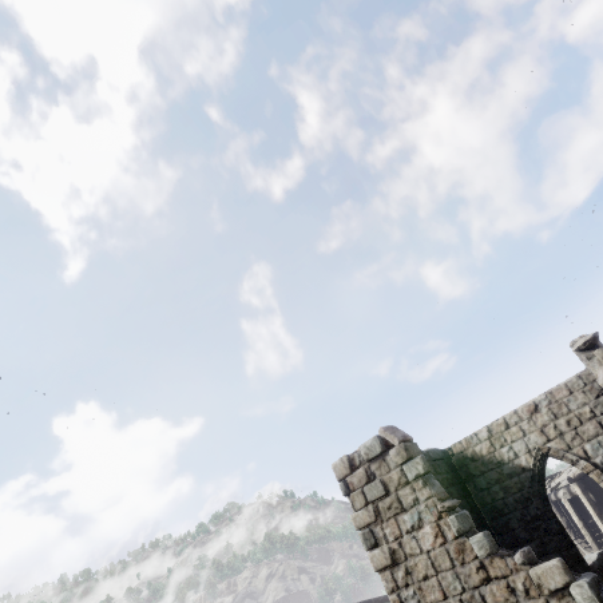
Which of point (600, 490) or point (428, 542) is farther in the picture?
point (600, 490)

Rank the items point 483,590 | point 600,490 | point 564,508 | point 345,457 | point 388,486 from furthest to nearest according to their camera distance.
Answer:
point 564,508 > point 600,490 > point 345,457 > point 388,486 > point 483,590

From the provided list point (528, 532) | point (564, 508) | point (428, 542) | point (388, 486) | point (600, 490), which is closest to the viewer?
point (428, 542)

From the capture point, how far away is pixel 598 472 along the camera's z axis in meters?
11.0

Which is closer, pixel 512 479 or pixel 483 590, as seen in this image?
pixel 483 590

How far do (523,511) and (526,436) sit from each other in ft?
6.99

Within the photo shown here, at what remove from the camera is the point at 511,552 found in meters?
7.45

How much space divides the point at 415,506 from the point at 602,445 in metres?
6.27

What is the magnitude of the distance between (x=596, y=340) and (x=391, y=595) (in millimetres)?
6755

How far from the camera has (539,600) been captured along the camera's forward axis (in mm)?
6737

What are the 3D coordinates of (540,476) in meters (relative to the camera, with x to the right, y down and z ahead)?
(6.91, 5.16, 11.92)

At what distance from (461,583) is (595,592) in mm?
2176

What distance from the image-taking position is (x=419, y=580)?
26.5ft

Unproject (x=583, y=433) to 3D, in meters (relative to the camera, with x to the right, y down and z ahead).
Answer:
(7.76, 3.75, 11.45)

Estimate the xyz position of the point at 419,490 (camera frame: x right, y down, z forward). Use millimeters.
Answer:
(2440, 3970, 8531)

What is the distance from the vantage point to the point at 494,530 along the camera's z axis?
1230cm

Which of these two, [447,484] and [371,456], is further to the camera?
[447,484]

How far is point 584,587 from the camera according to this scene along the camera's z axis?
6340 millimetres

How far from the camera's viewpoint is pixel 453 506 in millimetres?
8065

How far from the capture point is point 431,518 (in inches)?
324

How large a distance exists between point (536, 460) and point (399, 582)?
6125 mm

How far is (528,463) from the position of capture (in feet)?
39.8

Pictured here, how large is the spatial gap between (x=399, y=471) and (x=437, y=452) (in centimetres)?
498
